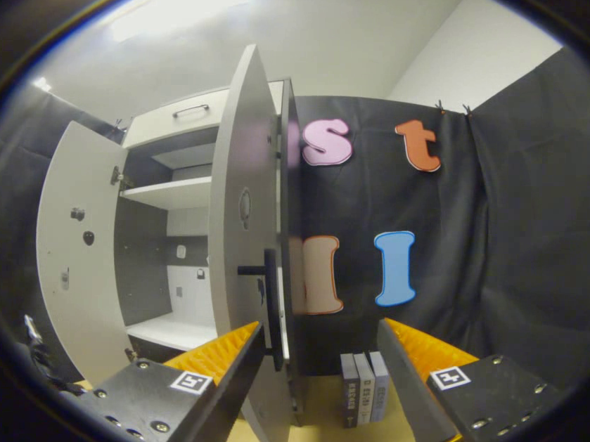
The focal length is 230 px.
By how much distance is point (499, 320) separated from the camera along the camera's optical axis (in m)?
0.482

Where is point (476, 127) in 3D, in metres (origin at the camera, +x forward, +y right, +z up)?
(0.677, 0.783, 0.491)

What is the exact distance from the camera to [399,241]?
27.82 inches

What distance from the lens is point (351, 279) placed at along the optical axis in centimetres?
71.4

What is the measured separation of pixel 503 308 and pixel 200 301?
112.5 cm

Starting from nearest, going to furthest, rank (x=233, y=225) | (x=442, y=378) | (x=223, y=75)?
(x=442, y=378) < (x=233, y=225) < (x=223, y=75)

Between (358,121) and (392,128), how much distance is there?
0.445 feet

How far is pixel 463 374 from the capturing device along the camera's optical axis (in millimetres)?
52

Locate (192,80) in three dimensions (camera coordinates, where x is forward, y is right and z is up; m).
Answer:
(1.357, -0.865, 1.288)

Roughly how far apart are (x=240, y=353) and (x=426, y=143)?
3.123ft

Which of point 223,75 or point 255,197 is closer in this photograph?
point 255,197

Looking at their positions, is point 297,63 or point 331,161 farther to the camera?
point 297,63

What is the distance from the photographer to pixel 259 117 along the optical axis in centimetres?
30.8

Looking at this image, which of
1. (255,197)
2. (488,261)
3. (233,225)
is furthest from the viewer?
(488,261)

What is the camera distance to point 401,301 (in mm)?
680

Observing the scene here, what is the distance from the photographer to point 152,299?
25.26 inches

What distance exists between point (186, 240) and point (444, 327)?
1.067m

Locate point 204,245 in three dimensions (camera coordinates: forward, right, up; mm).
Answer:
(773, -330, -98)

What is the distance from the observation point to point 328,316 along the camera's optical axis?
70.7cm

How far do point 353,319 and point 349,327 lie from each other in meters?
0.037

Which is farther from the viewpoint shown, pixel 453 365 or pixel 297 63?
pixel 297 63

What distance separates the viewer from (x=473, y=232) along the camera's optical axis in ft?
2.150

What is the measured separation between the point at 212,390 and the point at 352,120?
93.7 centimetres
